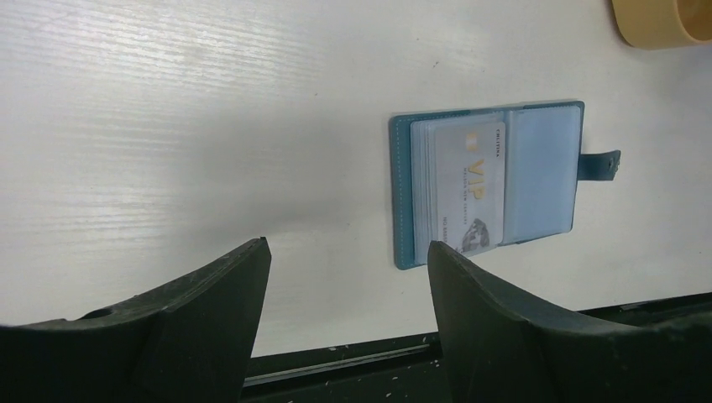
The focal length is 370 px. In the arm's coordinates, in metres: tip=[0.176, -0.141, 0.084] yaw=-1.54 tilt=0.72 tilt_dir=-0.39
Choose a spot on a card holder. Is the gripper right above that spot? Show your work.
Card holder: pixel (547, 164)
Where the gripper would land: (310, 203)
Offset right in the picture ~ 0.172 m
Offset up in the picture ~ 0.020 m
Picture right, in the arm's axes = (cos(yaw), sin(yaw)) = (cos(-1.54), sin(-1.54)) = (0.031, -1.000)
Picture up, in the arm's axes = (-sin(yaw), cos(yaw)) = (1.000, 0.031)
Move = offset right * picture right + offset up * picture up = 0.172 * (0.031, -1.000) + 0.020 * (1.000, 0.031) = (0.025, -0.171) m
Goal = tip + move = (0.176, -0.141) + (0.025, -0.171) = (0.201, -0.312) m
Length of the move = sqrt(0.025**2 + (-0.171)**2) = 0.173 m
Lined up (within 0.02 m)? 0.173 >= 0.02, so no
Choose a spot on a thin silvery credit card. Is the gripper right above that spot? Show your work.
Thin silvery credit card: pixel (468, 143)
Where the gripper would land: (310, 203)
Offset right in the picture ~ 0.100 m
Offset up in the picture ~ 0.036 m
Picture right, in the arm's axes = (cos(yaw), sin(yaw)) = (cos(-1.54), sin(-1.54)) = (0.031, -1.000)
Picture up, in the arm's axes = (-sin(yaw), cos(yaw)) = (1.000, 0.031)
Move = offset right * picture right + offset up * picture up = 0.100 * (0.031, -1.000) + 0.036 * (1.000, 0.031) = (0.039, -0.099) m
Goal = tip + move = (0.176, -0.141) + (0.039, -0.099) = (0.215, -0.240) m
Length of the move = sqrt(0.039**2 + (-0.099)**2) = 0.106 m
Lined up (within 0.02 m)? 0.106 >= 0.02, so no
